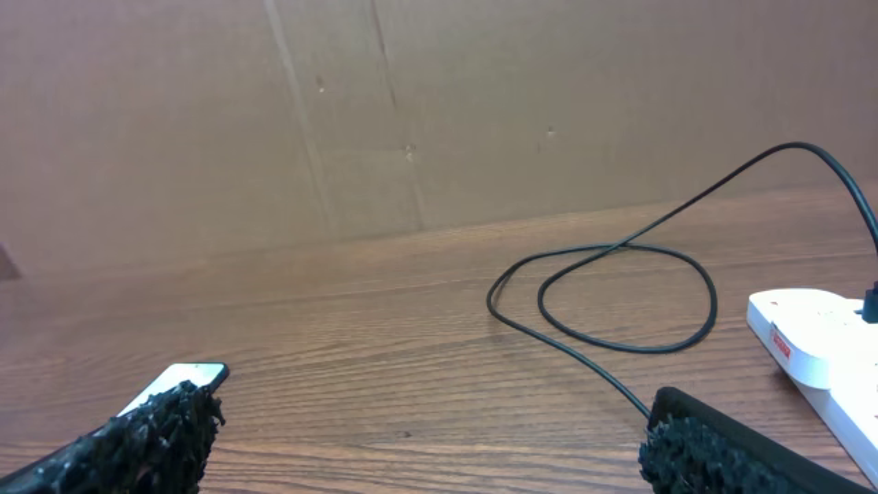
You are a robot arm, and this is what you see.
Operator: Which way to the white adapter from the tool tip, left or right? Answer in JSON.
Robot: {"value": "right"}
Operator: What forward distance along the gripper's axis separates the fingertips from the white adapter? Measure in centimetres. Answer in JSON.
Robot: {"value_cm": 15.4}
